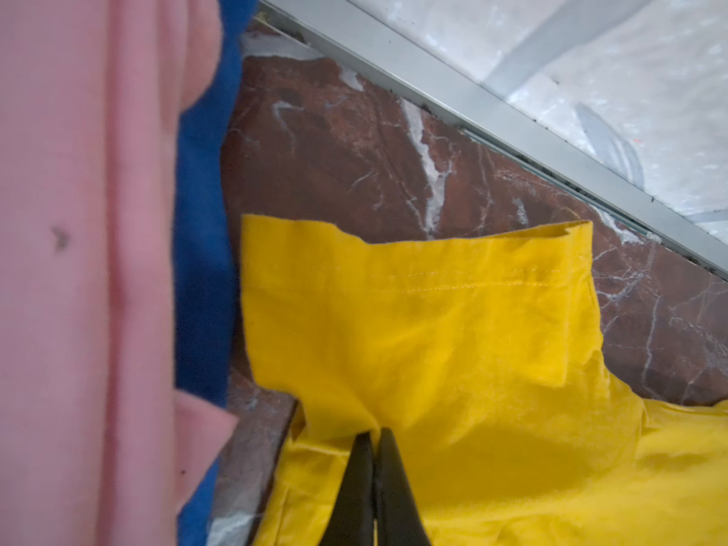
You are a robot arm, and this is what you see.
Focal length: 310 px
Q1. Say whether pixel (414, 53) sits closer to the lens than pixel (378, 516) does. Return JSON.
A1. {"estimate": false}

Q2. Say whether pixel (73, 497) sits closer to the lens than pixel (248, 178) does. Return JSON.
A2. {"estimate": true}

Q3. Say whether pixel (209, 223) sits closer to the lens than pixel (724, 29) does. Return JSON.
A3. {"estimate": true}

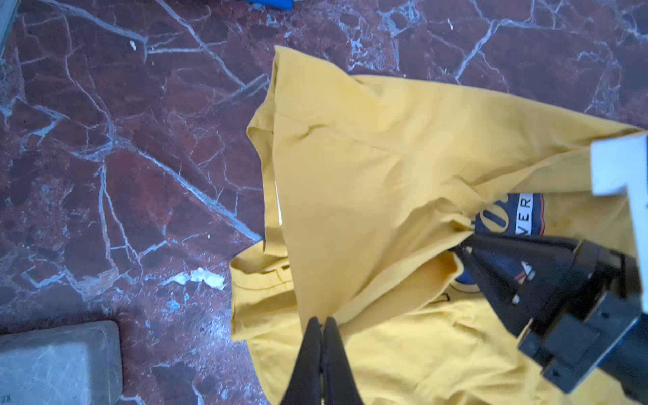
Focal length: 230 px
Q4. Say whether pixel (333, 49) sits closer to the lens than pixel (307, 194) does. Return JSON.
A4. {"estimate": false}

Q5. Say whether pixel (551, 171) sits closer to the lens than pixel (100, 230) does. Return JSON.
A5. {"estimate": false}

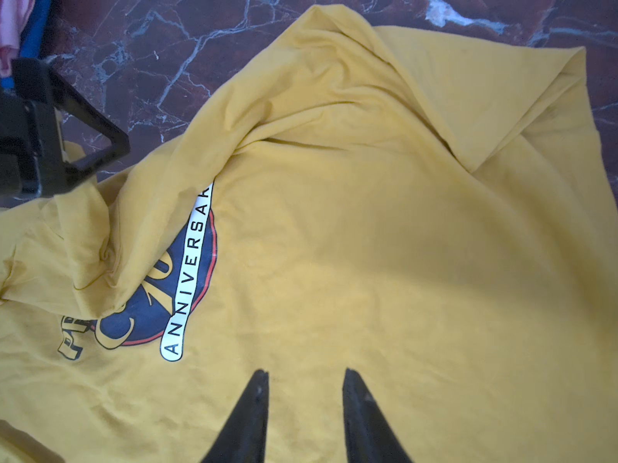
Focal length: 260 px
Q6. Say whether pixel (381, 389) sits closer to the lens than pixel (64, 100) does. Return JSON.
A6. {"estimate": false}

